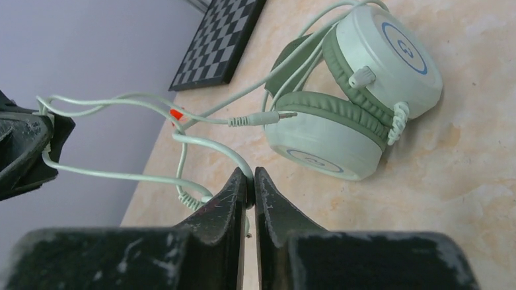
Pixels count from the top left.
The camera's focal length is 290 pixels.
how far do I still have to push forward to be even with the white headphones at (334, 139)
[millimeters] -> 48 mm from the fingertips.
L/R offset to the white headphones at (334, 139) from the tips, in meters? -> For the white headphones at (334, 139): 0.058 m right.
